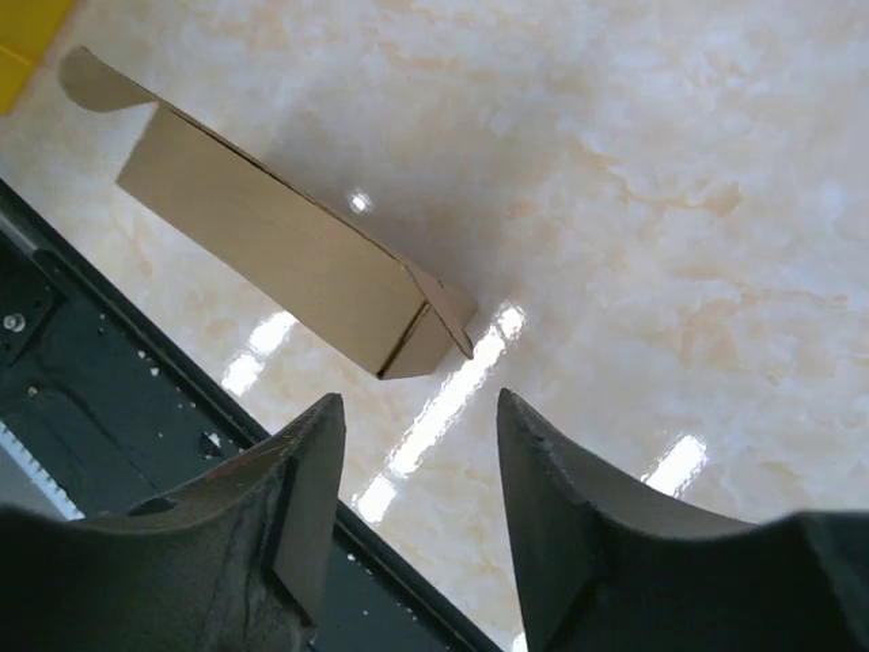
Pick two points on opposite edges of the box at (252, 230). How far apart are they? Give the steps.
Actual size ≈ 4.8 cm
Endpoints: (230, 266), (283, 182)
Apparent size = sqrt((283 - 230)^2 + (266 - 182)^2) = 99 px
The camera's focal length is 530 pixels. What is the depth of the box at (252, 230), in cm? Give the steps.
Distance = focal length * actual size / apparent size = 530 * 4.8 / 99 = 25.7 cm
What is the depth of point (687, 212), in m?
0.296
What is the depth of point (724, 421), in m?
0.285
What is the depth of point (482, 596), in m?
0.309
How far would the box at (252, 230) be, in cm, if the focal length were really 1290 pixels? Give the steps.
Distance = focal length * actual size / apparent size = 1290 * 4.8 / 99 = 62.5 cm
